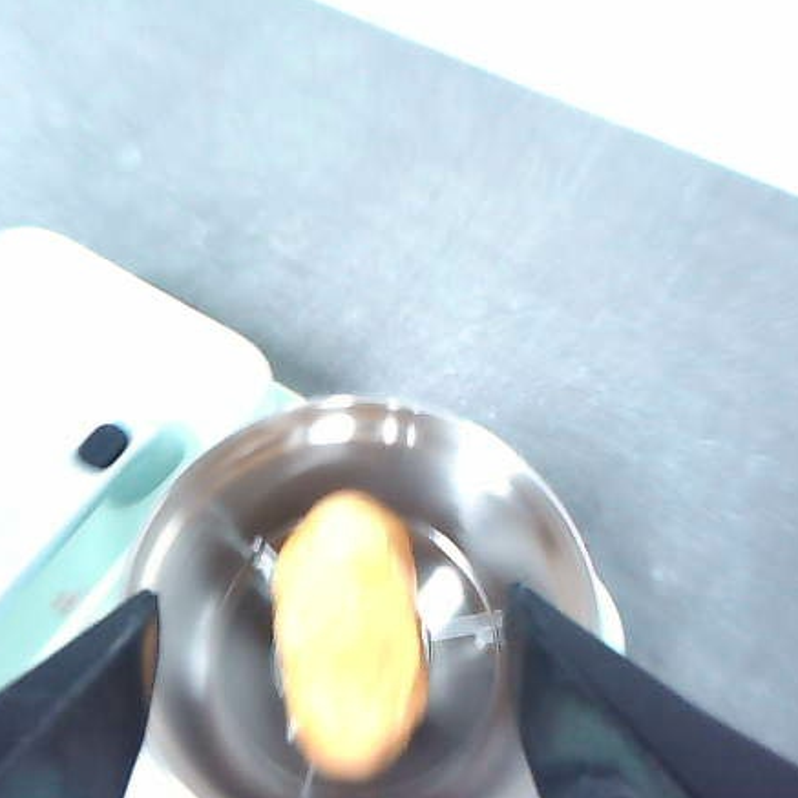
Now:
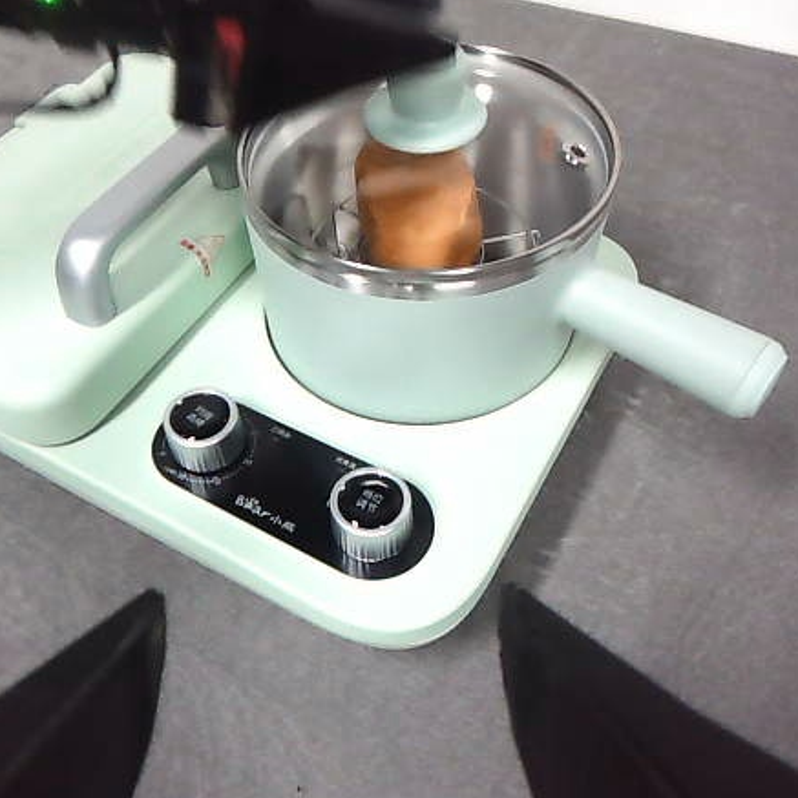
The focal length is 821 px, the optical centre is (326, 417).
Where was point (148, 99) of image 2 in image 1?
[38, 325]
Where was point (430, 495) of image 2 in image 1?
out of view
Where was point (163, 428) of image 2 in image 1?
out of view
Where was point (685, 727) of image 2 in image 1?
on the gripper
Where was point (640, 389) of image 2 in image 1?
hidden
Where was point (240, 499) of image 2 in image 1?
out of view
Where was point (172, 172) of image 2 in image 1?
[36, 552]
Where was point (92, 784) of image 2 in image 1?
on the gripper
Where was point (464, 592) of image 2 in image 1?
out of view
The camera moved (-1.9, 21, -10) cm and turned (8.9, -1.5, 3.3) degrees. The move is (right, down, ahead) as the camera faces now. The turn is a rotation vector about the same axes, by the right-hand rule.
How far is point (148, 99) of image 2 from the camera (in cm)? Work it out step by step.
Match in image 1: (38, 325)
Lens distortion: small
Corrected for the turn = (38, 325) rotated by (-8.9, 1.5, -3.3) degrees = (62, 469)
Shift in y = 469 - 99 = 370 px
Pixels from centre = 469 - 417 = 52 px
Depth = (focal length · move down - pixels from centre · move ahead) / shift = (821 · 21 - 52 · (-10)) / 370 = (17241 - (-520)) / 370 = 17761 / 370 = 48.0 cm
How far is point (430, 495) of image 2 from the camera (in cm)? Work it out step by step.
Match in image 1: out of view, so can't triangulate
Estimated depth ≈ 34.9 cm
